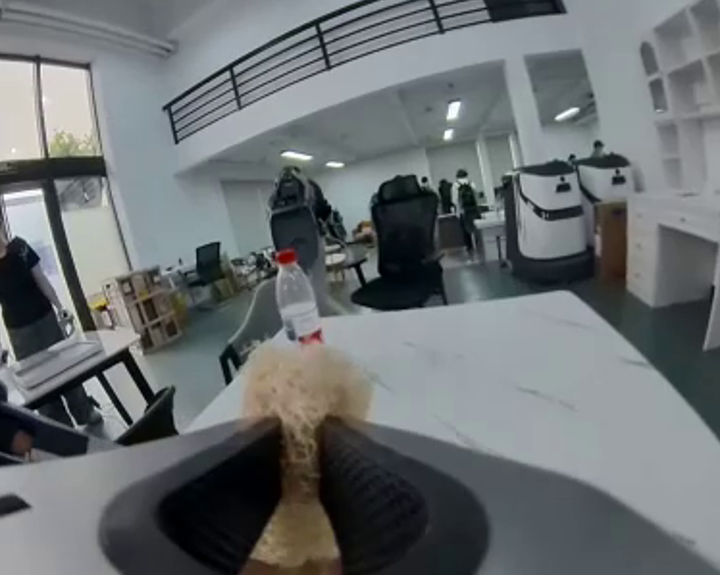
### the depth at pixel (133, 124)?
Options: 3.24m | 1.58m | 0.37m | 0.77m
3.24m

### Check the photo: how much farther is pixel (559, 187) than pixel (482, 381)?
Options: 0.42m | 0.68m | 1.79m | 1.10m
1.79m

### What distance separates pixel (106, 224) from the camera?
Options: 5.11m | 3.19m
3.19m

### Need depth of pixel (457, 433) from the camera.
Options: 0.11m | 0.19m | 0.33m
0.33m

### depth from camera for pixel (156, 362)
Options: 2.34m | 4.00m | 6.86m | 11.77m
2.34m

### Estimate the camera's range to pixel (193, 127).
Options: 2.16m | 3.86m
3.86m

